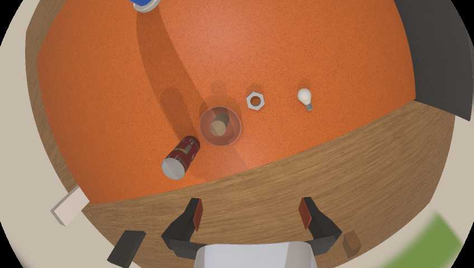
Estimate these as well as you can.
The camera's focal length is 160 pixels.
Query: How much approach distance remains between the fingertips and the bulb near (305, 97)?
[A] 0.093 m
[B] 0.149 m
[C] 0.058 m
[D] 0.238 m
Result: D
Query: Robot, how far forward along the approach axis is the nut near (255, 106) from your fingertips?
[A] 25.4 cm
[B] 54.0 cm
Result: A
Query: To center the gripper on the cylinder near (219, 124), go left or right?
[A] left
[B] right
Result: A
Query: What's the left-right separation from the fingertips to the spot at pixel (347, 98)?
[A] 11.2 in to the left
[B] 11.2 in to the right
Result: B
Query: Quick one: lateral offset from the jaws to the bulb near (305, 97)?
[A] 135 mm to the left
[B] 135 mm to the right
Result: B
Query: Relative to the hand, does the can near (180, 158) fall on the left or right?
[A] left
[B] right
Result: A
